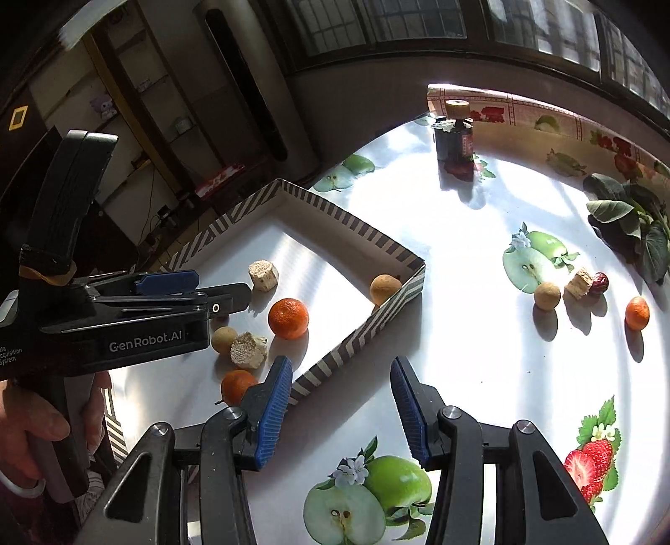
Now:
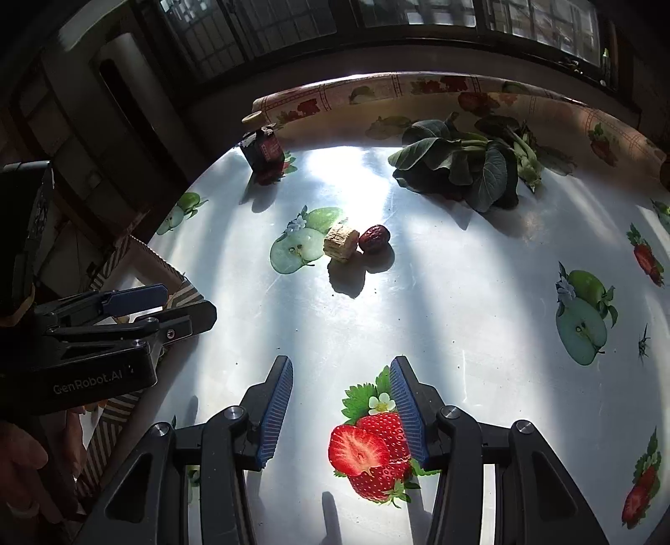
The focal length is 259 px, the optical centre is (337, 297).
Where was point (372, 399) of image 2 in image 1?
[594, 428]
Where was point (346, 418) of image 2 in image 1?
[578, 444]
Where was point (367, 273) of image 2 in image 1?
[592, 315]
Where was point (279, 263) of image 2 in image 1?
[516, 278]
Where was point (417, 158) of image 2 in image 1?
[614, 217]
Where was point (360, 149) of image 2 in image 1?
[548, 178]
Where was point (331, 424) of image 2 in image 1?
[568, 450]
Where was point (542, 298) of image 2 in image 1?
out of view
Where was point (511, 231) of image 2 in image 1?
[661, 305]
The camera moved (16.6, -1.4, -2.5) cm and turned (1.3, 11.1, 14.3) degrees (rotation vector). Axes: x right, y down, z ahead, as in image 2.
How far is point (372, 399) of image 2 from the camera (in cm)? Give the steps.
In image 1: (594, 428)
Lens distortion: too large to triangulate
Estimated depth: about 15.9 cm
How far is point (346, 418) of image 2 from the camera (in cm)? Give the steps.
In image 1: (578, 444)
Lens distortion: too large to triangulate
Estimated depth: about 15.6 cm
